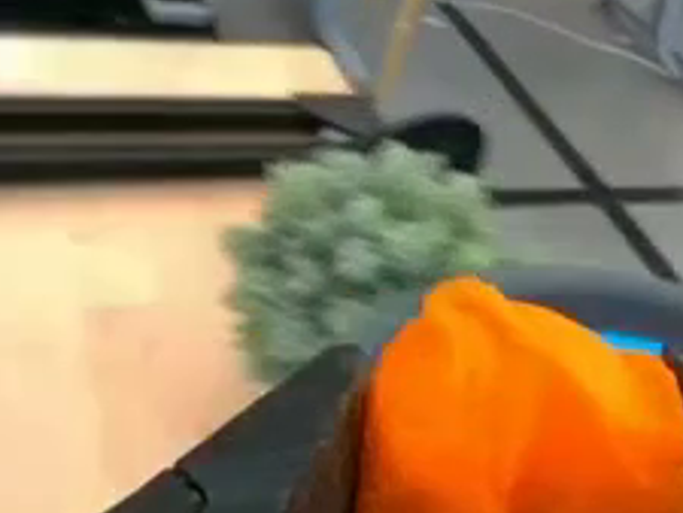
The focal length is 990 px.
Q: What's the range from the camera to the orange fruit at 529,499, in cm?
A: 9.3cm.
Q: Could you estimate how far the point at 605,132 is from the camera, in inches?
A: 107.0in.
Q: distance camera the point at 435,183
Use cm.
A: 45.4cm.
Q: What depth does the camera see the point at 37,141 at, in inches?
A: 25.0in.
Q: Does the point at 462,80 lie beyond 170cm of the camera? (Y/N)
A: Y.
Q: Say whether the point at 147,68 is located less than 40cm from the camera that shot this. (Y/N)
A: N.
